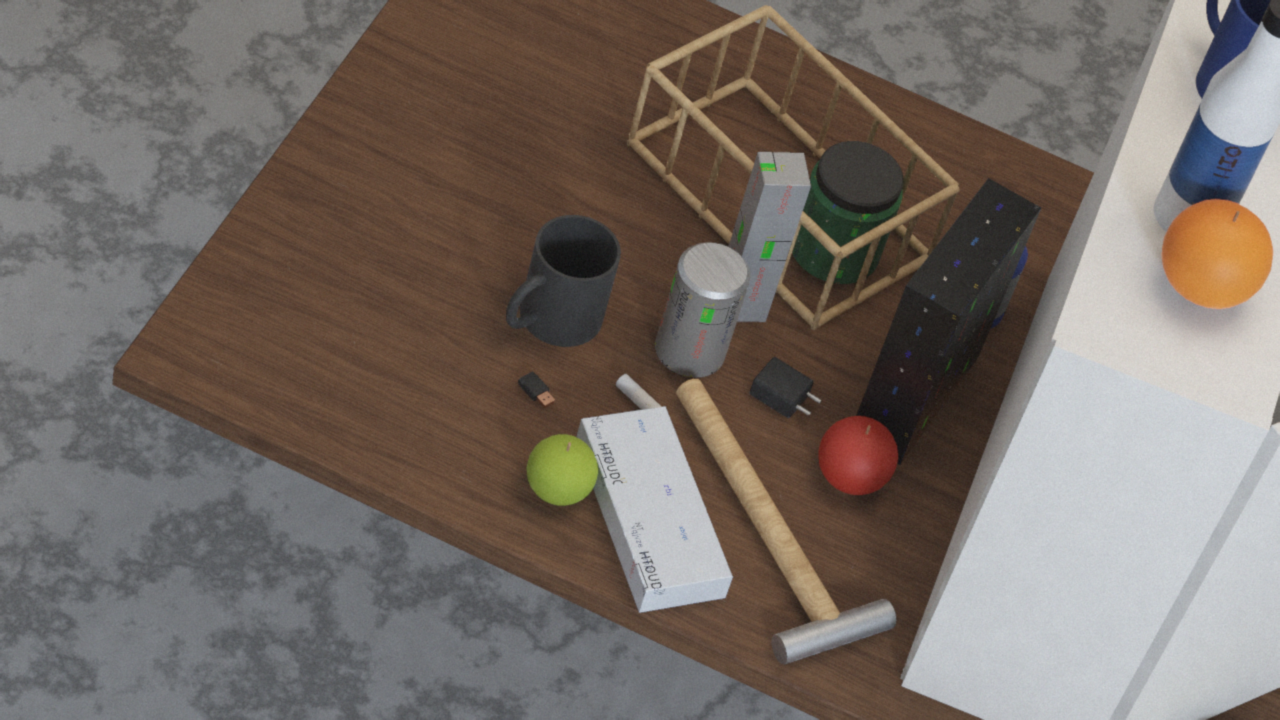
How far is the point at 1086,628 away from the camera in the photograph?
258.4 centimetres

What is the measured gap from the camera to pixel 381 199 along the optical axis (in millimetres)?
2963

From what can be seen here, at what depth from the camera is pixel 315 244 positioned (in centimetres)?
291.4

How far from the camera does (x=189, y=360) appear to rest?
110.41 inches

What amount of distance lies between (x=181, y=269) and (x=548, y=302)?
0.930m

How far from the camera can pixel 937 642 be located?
2664 millimetres

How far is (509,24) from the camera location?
123.51 inches

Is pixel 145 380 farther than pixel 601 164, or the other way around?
pixel 601 164

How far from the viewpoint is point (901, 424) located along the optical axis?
2.839 m

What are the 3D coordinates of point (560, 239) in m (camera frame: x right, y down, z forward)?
(-0.073, -0.110, 2.886)

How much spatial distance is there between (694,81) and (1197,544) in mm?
878

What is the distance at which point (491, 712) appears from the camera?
336.2 cm

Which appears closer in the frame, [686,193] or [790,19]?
[686,193]

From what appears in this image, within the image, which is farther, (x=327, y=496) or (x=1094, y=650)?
(x=327, y=496)

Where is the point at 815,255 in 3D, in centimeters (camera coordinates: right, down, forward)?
(16.5, -9.9, 297.4)

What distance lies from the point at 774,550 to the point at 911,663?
162mm
